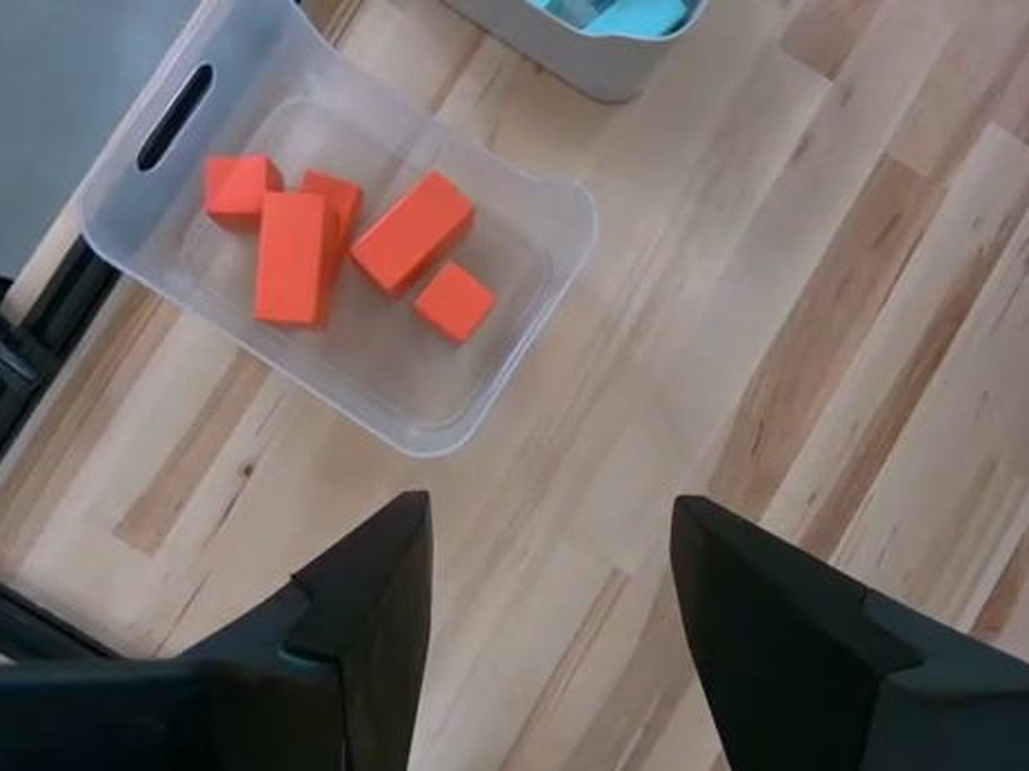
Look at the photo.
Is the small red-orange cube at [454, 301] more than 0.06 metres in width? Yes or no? no
